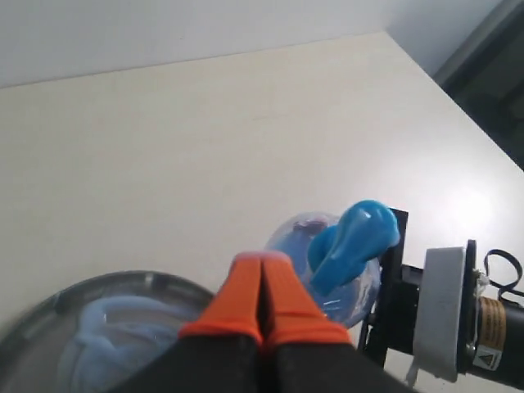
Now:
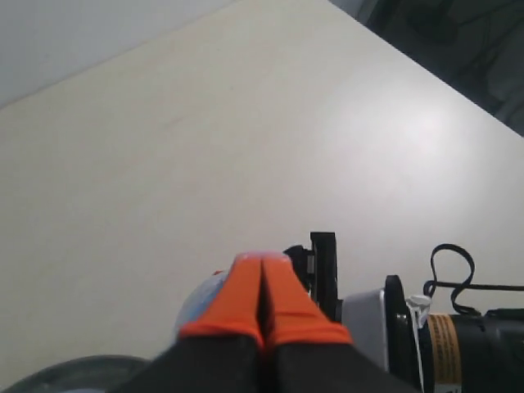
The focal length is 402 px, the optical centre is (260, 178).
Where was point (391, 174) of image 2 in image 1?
[442, 219]
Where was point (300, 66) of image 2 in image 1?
[377, 107]
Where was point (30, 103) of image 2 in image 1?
[155, 73]
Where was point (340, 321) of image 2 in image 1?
[404, 284]
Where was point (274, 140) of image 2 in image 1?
[344, 159]
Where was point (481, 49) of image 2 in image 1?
out of view
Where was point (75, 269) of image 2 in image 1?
[163, 209]
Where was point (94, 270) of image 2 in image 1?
[178, 214]
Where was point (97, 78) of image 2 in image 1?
[210, 69]
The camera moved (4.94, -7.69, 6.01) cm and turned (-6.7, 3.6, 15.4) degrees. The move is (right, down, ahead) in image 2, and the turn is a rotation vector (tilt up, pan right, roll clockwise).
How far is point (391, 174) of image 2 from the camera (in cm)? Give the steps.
Same point in image 1: (442, 219)
Lens distortion: small
Corrected for the turn = (442, 219) rotated by (6.7, -3.6, -15.4) degrees = (411, 127)
Disparity in y = 127 - 174 = -47 px
Pixels from centre = 127 - 178 = -51 px
Depth = (focal length * move down - pixels from centre * move ahead) / disparity = (402 * (-7.69) - (-51) * 6.01) / (-47) = (-3091.38 - (-306.51)) / (-47) = -2784.87 / (-47) = 59.3 cm
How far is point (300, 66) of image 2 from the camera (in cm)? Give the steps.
Same point in image 1: (377, 107)
Lens distortion: small
Corrected for the turn = (377, 107) rotated by (6.7, -3.6, -15.4) degrees = (324, 33)
Disparity in y = 33 - 66 = -33 px
Pixels from centre = 33 - 178 = -145 px
Depth = (focal length * move down - pixels from centre * move ahead) / disparity = (402 * (-7.69) - (-145) * 6.01) / (-33) = (-3091.38 - (-871.45)) / (-33) = -2219.93 / (-33) = 67.3 cm
